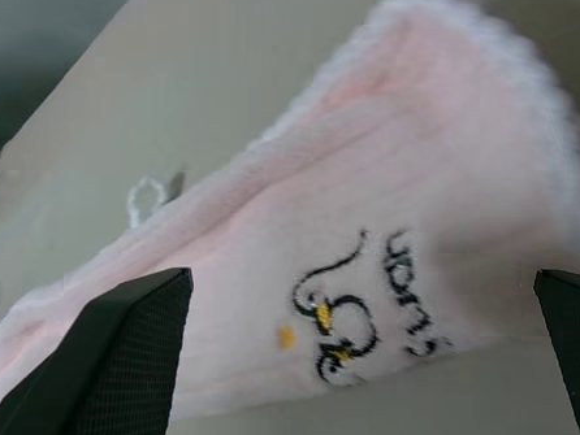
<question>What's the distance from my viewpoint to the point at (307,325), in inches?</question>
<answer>6.1 in</answer>
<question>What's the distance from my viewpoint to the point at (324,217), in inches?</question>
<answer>6.5 in</answer>
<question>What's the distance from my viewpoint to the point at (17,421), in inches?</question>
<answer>2.3 in</answer>
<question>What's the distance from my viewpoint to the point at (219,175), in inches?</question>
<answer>8.0 in</answer>
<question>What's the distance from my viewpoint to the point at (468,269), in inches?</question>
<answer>4.6 in</answer>
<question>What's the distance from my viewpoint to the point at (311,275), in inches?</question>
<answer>6.3 in</answer>
